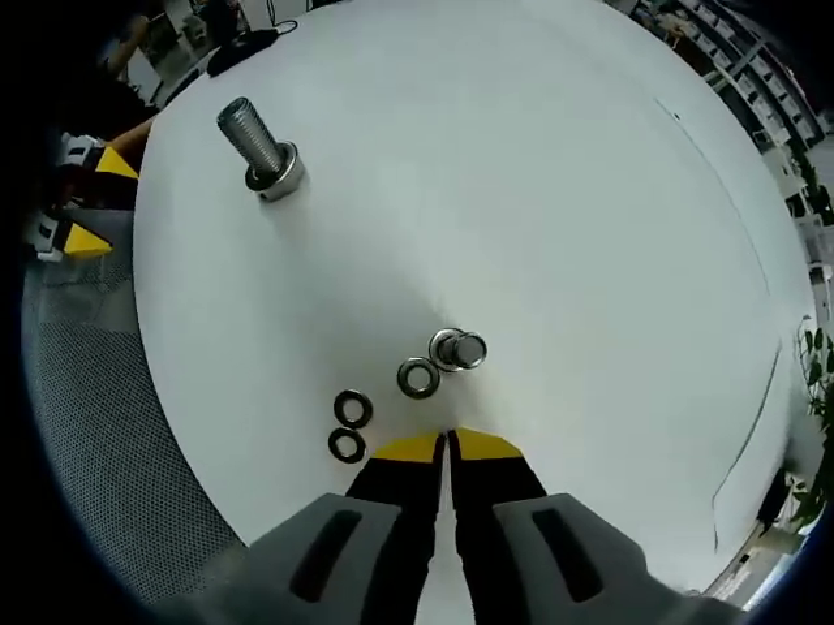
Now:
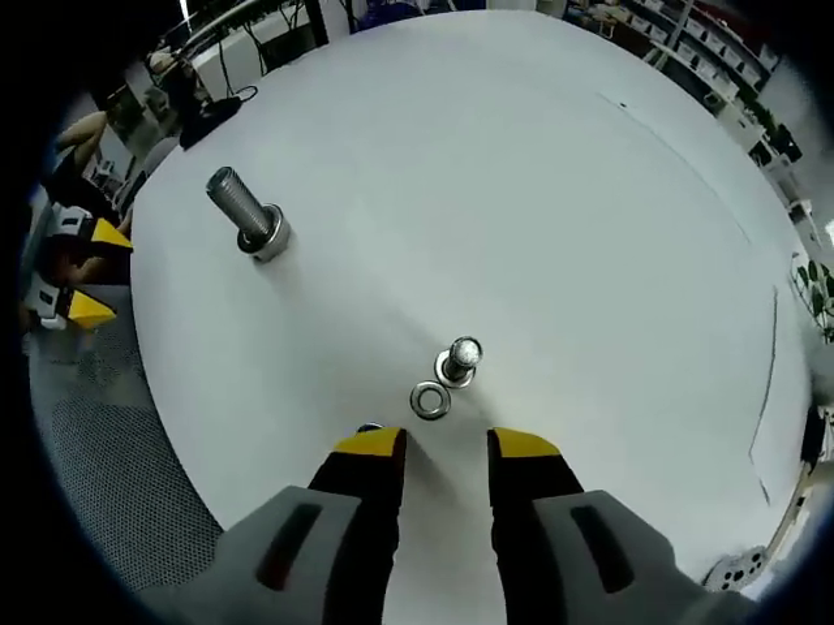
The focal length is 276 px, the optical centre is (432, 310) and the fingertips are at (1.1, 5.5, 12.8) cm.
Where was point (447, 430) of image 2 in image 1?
[430, 411]
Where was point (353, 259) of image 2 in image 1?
[365, 213]
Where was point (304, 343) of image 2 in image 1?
[299, 295]
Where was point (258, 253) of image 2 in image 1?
[265, 191]
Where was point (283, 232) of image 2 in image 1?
[295, 173]
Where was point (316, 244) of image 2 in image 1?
[328, 191]
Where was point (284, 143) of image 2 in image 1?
[314, 81]
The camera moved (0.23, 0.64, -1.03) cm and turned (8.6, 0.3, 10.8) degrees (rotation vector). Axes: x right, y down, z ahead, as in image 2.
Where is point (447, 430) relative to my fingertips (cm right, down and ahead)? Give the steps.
Match in image 1: (430, 411)
Lens distortion: too large to triangulate
Depth ~ 12.5 cm
Right of the camera ~ 0.8 cm
Down from the camera ~ 5.9 cm
Offset = (right, down, depth) - fingertips = (0.8, 5.9, 12.5) - (1.1, 5.5, 12.8) = (-0.3, 0.4, -0.3) cm
Between the fingers? yes
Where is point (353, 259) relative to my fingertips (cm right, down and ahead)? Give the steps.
Match in image 1: (365, 213)
Lens distortion: too large to triangulate
Depth ~ 15.3 cm
Right of the camera ~ -4.5 cm
Down from the camera ~ -3.0 cm
Offset = (right, down, depth) - fingertips = (-4.5, -3.0, 15.3) - (1.1, 5.5, 12.8) = (-5.6, -8.5, 2.5) cm
Between the fingers? no
